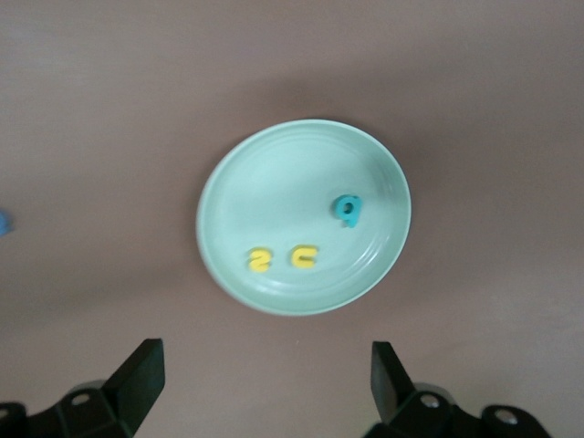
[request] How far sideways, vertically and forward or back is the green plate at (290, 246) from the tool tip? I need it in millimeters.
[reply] right 9 millimetres / up 10 millimetres / forward 197 millimetres
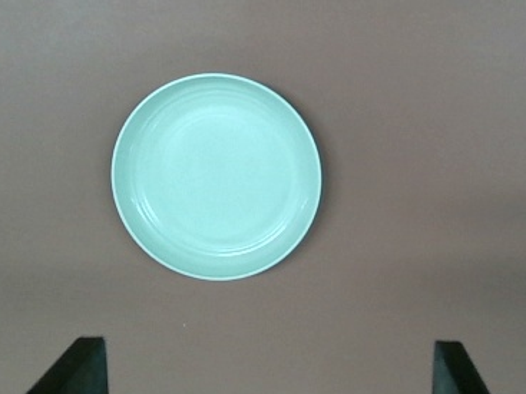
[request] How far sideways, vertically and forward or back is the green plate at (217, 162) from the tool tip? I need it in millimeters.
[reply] left 77 millimetres / up 5 millimetres / forward 380 millimetres
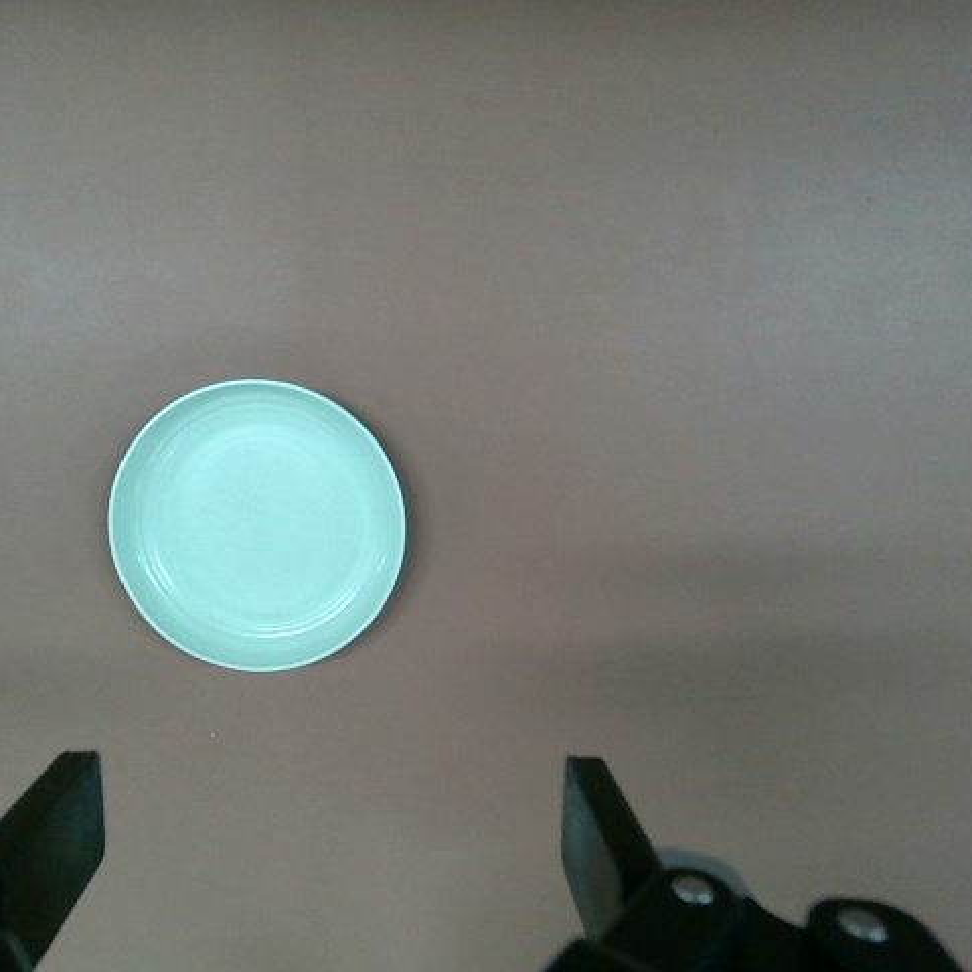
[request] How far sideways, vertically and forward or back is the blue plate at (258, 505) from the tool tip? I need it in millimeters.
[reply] left 77 millimetres / up 5 millimetres / forward 380 millimetres
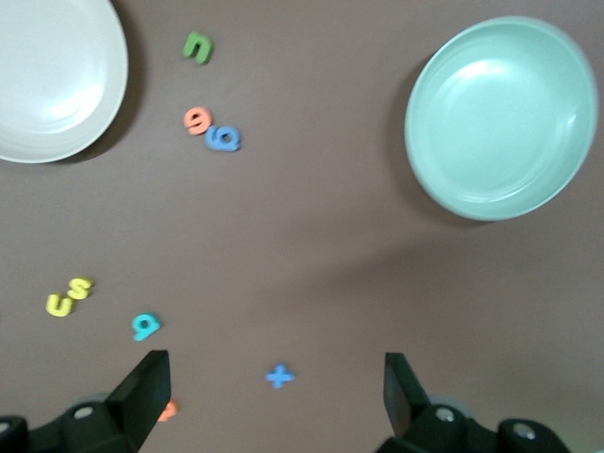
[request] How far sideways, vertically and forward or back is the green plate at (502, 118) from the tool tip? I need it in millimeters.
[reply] right 226 millimetres / up 150 millimetres / forward 243 millimetres
